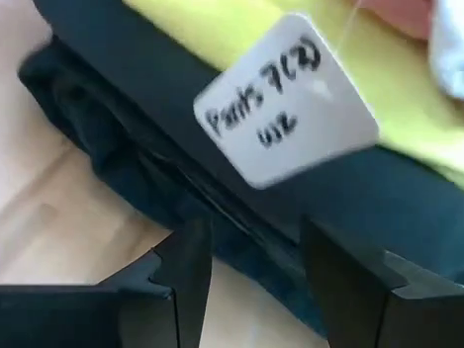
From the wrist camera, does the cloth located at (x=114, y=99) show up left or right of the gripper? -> left
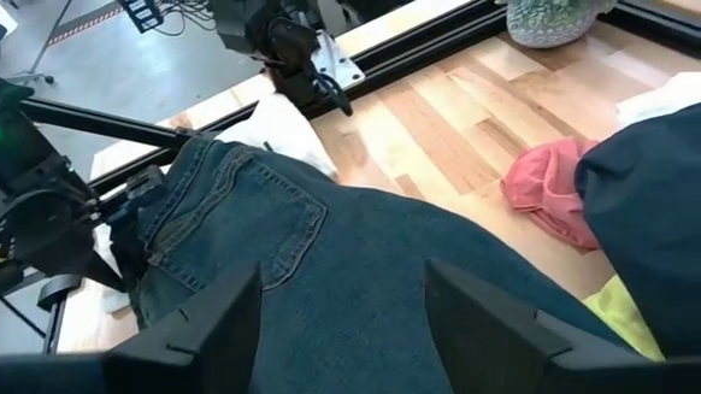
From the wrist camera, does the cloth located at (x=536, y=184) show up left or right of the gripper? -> right
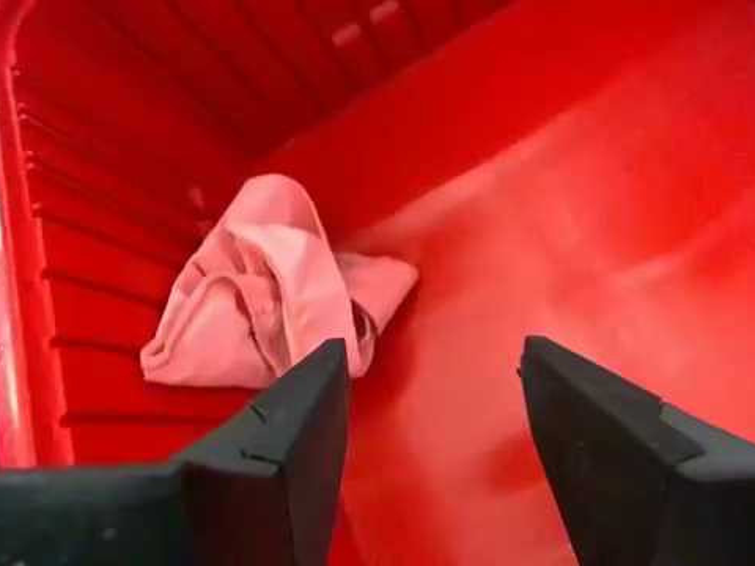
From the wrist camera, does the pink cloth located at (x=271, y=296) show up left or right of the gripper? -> left
